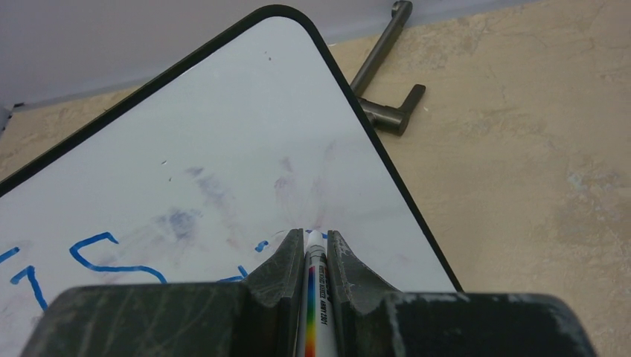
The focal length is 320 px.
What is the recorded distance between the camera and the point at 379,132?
0.396 meters

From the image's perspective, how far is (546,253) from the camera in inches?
11.68

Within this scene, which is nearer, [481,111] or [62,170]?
[62,170]

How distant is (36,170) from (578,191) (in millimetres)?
420

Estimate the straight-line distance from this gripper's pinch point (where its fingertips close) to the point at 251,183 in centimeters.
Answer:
6.6

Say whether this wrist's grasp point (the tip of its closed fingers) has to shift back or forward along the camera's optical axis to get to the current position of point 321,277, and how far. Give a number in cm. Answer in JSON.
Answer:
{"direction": "back", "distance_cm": 4.1}

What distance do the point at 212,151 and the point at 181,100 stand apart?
32 mm

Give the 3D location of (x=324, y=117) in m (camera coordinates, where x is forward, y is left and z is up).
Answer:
(0.195, -0.002, 0.040)

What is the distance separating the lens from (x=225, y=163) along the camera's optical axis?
187 mm

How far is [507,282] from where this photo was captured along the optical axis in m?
0.296

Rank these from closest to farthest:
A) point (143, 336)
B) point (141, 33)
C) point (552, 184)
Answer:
point (143, 336) → point (552, 184) → point (141, 33)

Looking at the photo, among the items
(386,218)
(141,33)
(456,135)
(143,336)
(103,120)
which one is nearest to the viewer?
(143,336)

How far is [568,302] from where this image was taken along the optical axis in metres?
0.278

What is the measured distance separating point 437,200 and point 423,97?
0.444ft

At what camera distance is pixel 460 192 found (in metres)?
0.341

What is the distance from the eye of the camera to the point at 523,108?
35.8 centimetres

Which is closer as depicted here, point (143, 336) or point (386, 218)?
point (143, 336)

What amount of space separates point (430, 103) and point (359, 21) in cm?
18.3

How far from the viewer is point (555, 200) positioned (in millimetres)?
311

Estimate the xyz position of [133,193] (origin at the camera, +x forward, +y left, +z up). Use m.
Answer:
(0.178, 0.104, -0.005)

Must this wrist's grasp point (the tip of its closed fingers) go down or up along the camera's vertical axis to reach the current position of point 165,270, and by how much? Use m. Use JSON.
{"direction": "down", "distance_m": 0.027}

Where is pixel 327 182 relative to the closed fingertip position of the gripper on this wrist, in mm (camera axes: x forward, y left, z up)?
(59, -5, 27)

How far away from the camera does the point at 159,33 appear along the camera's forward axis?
20.54 inches

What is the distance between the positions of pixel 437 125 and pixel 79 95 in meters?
0.678

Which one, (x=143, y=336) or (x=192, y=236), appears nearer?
(x=143, y=336)

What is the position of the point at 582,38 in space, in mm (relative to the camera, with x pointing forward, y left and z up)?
(371, -302, 168)
